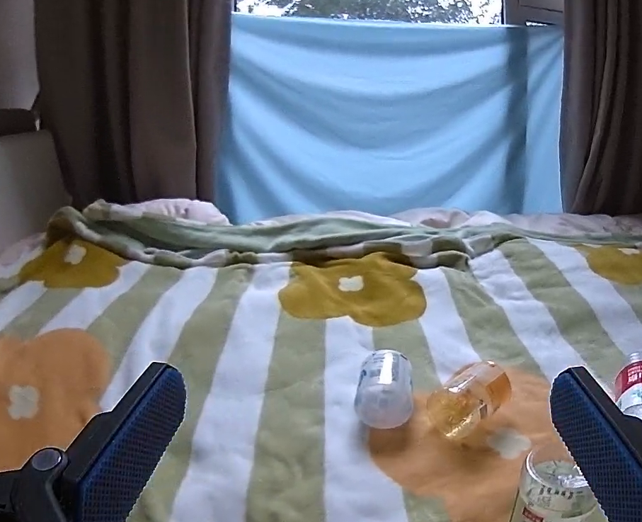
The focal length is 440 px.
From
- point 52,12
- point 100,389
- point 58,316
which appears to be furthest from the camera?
point 52,12

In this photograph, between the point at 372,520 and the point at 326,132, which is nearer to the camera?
the point at 372,520

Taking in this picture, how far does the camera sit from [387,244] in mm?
818

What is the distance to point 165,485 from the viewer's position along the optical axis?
0.355 metres

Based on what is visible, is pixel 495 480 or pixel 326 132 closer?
pixel 495 480

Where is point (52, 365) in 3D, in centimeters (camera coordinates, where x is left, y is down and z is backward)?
(34.1, 13.3, -46.5)

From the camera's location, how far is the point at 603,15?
92.0 centimetres

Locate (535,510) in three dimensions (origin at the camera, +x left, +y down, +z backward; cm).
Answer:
(-13.2, 16.3, -22.2)

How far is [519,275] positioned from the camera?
0.720 meters

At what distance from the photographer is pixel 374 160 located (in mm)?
1277

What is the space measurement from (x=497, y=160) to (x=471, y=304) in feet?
2.575

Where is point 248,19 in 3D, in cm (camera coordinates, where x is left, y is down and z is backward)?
(22.8, -70.1, -113.3)

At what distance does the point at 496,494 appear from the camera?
12.84 inches

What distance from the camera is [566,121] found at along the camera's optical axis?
1.114 metres

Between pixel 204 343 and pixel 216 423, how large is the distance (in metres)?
0.155

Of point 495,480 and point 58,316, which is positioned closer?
point 495,480

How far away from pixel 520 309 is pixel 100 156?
110.7 cm

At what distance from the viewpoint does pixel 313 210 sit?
52.18 inches

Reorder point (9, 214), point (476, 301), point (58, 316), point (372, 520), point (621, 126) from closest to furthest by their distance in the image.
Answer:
point (372, 520) < point (58, 316) < point (476, 301) < point (9, 214) < point (621, 126)

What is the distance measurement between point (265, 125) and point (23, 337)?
942 mm

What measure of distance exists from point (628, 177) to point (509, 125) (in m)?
0.422

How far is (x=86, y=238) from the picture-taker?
795mm

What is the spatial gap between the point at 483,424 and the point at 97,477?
43.6cm
